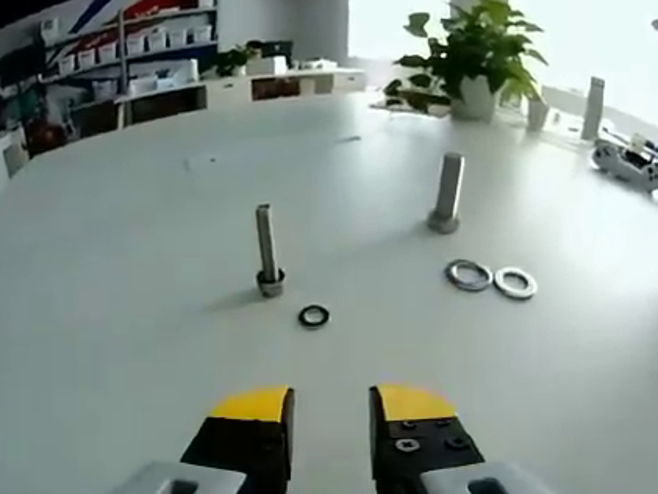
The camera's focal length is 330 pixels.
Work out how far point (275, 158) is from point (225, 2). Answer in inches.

The distance is about 175 inches.

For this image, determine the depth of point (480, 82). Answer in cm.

Approximately 68 centimetres.

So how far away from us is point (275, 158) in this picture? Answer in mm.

About 455 millimetres.

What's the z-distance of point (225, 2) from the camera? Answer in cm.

Depth: 335 centimetres.

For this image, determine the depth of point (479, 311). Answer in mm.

Point (479, 311) sits about 193 millimetres away.

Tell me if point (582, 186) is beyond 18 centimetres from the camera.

yes

